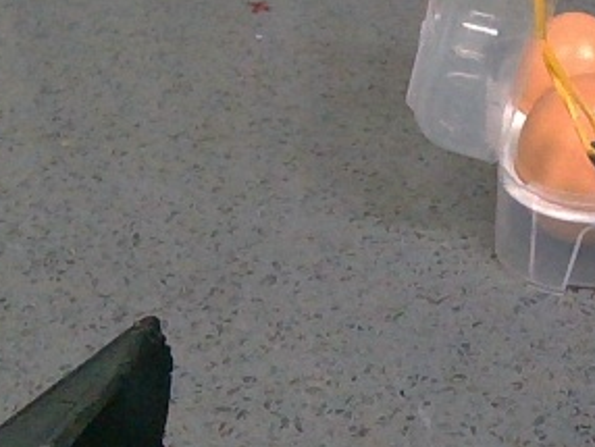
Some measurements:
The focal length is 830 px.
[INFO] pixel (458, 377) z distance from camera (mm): 225
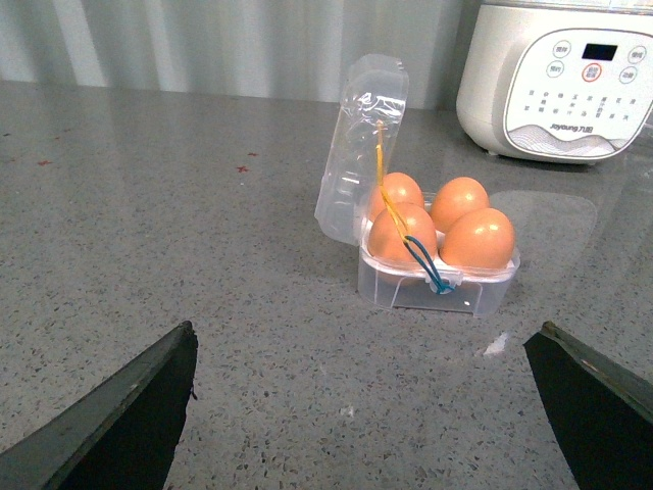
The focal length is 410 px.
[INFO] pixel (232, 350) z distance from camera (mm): 223
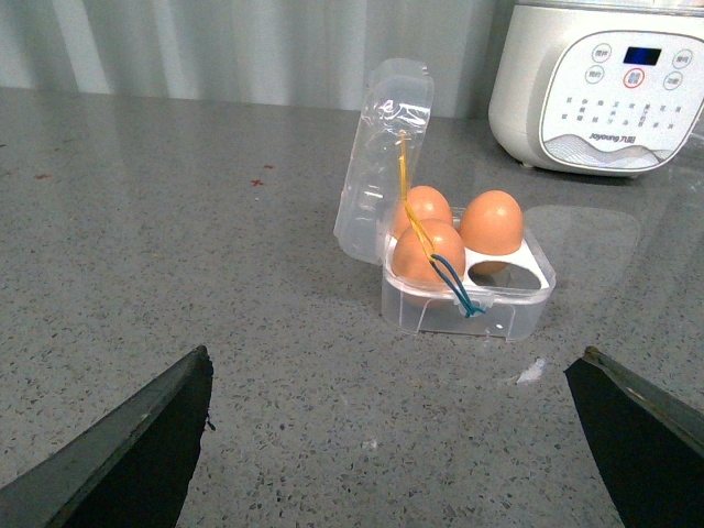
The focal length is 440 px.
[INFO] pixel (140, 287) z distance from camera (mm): 281
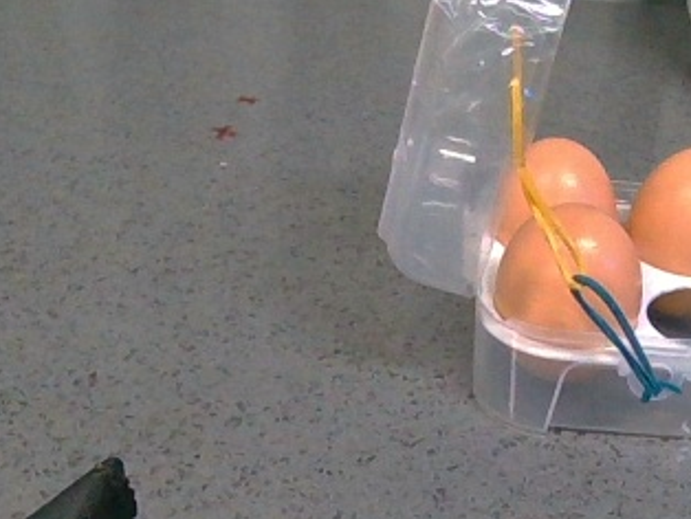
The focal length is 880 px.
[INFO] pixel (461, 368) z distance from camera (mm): 279
